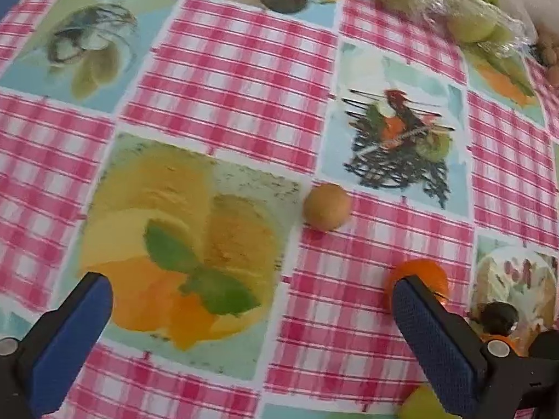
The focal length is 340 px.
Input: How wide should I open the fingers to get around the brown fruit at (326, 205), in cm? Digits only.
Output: 2.6
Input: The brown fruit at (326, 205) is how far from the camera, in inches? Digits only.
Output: 6.8
